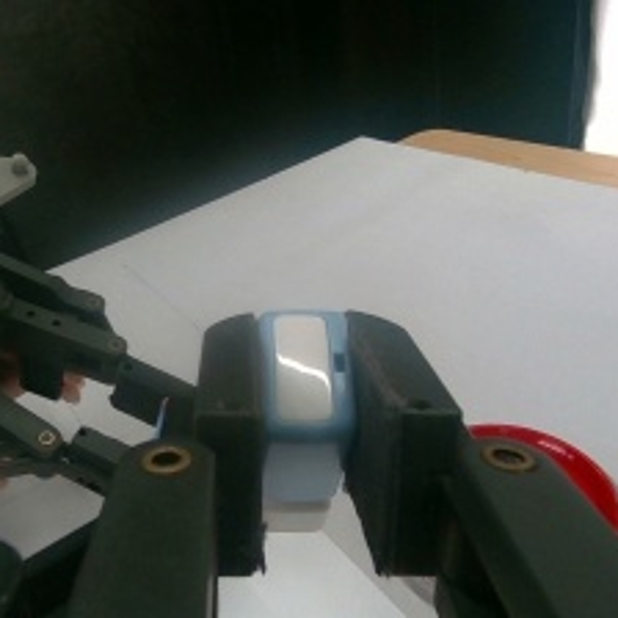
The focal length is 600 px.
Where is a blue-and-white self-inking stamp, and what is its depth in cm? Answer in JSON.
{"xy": [307, 398], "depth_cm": 8.9}
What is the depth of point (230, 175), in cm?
129.8
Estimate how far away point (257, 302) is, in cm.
39.7
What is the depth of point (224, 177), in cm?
129.6
